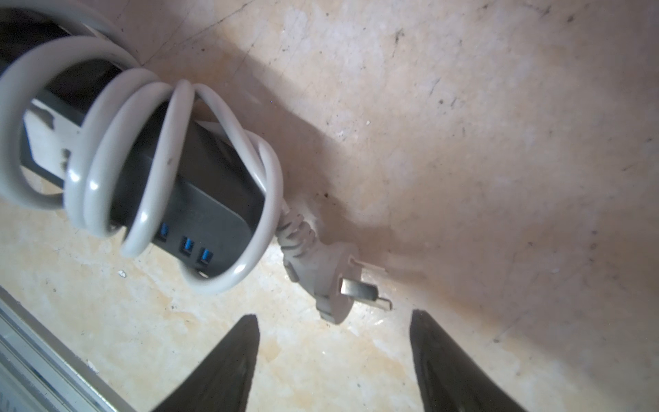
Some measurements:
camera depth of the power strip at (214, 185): 92 millimetres
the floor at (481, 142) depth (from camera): 104 millimetres
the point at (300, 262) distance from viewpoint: 103 millimetres
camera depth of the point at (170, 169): 80 millimetres
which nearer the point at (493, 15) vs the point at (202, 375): the point at (202, 375)
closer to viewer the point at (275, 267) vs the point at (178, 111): the point at (178, 111)
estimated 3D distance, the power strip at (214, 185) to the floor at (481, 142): 117 millimetres
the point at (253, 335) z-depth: 93 millimetres
